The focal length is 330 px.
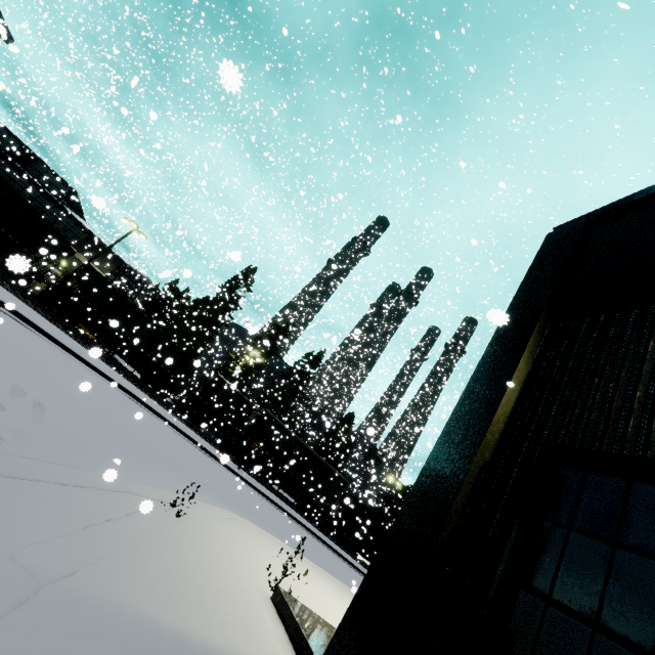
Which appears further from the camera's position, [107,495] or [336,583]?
[336,583]

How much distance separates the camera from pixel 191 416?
30469mm

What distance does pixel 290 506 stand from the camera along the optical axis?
92.9ft

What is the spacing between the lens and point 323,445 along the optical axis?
46.2 m

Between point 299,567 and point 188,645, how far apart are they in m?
7.26

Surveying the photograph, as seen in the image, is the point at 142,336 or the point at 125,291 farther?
the point at 125,291

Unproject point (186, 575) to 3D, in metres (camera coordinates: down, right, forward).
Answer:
(2.71, -1.54, 3.58)

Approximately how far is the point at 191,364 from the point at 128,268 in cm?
1442

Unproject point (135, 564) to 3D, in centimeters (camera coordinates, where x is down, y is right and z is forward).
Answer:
(218, -177, 302)

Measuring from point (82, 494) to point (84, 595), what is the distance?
154 cm

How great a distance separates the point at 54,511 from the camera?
9.23 ft

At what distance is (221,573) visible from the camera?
14.2 ft

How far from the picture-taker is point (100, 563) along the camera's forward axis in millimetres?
2660

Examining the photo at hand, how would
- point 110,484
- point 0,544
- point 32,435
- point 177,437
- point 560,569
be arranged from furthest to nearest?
point 177,437 > point 32,435 > point 110,484 > point 560,569 > point 0,544

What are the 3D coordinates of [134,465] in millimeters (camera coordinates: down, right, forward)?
(2939, -4119, 6992)

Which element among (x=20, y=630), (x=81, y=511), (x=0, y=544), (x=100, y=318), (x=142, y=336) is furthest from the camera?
(x=142, y=336)

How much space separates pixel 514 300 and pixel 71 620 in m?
6.27

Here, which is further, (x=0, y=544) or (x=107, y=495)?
(x=107, y=495)

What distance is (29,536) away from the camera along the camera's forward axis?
233 centimetres

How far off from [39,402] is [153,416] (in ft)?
41.1

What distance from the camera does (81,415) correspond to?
740 centimetres

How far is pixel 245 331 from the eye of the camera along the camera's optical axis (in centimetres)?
4619

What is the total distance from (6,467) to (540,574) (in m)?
4.65
